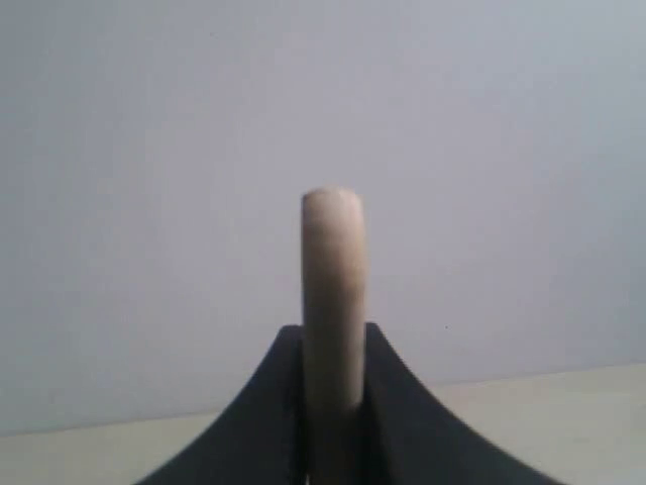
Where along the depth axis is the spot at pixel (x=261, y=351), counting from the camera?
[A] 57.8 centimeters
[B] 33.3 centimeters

A

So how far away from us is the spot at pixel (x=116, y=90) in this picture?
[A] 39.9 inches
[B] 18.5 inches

B

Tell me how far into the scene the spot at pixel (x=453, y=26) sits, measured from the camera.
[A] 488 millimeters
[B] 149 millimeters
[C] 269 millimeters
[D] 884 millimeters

A

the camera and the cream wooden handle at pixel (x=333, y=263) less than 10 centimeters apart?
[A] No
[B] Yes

B

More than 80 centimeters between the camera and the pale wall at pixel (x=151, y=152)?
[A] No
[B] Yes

A

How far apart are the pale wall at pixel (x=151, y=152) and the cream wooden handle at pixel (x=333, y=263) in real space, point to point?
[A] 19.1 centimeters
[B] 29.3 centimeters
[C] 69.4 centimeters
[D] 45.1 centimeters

D

